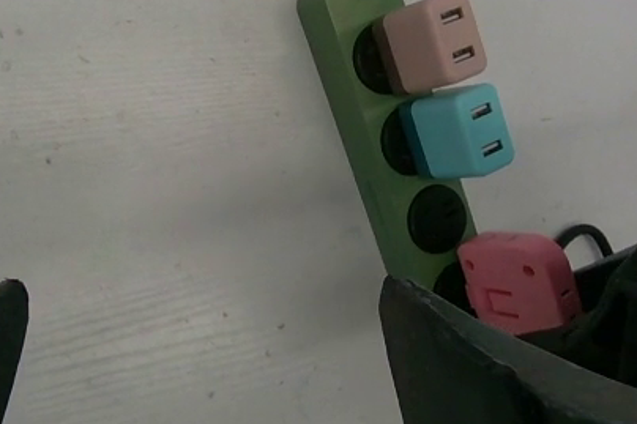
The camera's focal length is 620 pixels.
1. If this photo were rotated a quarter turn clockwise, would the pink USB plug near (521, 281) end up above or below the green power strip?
below
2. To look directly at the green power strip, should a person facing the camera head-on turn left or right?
left
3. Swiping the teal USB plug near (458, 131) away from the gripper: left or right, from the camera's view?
right
